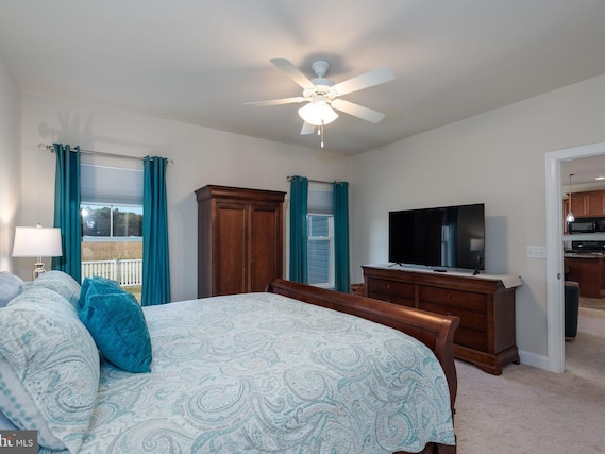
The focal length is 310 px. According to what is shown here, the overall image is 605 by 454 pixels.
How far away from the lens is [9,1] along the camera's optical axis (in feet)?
6.28

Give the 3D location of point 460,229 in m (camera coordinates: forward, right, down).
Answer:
(3.46, 1.76, 0.02)

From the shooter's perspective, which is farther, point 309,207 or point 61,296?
point 309,207

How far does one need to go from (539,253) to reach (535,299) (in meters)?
0.47

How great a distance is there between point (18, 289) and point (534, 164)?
4318 mm

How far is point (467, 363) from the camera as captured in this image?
322cm

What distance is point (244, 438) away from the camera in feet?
3.33

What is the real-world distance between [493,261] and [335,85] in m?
2.67

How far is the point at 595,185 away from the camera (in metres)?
7.66

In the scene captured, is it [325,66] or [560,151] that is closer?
[325,66]

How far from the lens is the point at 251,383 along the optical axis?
1.17m

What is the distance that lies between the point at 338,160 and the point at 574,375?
3.99 meters

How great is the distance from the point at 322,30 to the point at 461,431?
2.87m

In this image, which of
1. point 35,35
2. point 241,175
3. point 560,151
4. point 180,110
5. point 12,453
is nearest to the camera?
point 12,453

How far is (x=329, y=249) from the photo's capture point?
5.31 metres

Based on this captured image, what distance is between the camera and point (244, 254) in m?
3.77

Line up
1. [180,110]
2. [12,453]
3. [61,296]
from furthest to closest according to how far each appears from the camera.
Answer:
[180,110], [61,296], [12,453]

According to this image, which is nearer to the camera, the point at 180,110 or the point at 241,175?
the point at 180,110

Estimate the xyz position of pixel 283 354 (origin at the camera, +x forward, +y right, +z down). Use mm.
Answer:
(1417, -87, 578)

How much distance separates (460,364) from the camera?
3204mm

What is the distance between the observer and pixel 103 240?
3.51 meters

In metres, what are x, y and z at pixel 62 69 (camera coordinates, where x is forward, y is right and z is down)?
(2.68, -2.05, -1.34)

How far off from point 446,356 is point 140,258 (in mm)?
3415
